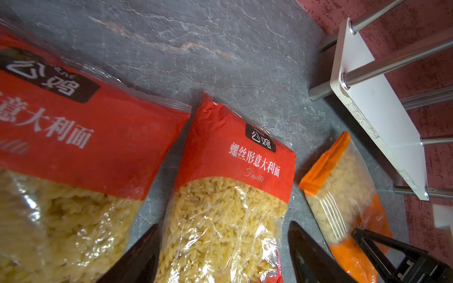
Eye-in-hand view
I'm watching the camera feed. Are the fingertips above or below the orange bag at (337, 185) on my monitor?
below

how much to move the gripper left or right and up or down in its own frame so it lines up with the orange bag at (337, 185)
right: 201 mm; down: 103 mm

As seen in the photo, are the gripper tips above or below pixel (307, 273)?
above

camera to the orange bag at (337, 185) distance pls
280 mm

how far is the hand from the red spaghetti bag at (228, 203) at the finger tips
70 mm

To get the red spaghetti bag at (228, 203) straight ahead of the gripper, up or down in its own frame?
down

